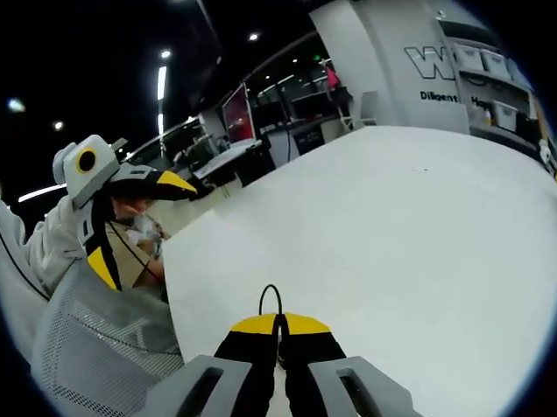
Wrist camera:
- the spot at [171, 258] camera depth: 15.0 inches
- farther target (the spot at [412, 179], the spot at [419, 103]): The spot at [419, 103]
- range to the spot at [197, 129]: 150.9 inches
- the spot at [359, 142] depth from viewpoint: 26.7 inches
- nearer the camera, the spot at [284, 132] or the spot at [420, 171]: The spot at [420, 171]
